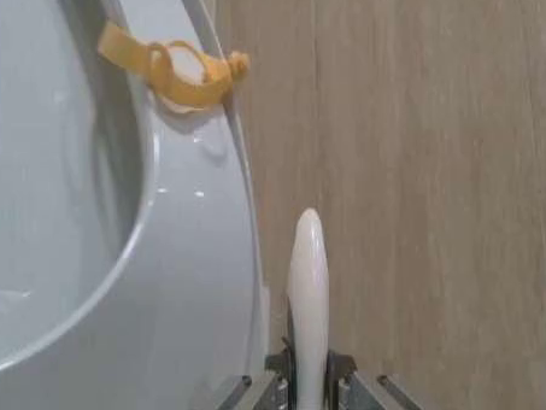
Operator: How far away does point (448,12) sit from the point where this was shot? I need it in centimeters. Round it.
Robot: 48
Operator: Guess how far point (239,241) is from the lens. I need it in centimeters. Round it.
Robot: 22
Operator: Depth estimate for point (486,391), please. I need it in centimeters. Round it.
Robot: 39
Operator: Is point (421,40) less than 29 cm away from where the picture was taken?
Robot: no
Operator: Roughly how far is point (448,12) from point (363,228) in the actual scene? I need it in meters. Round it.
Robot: 0.23
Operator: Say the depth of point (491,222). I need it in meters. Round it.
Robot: 0.41
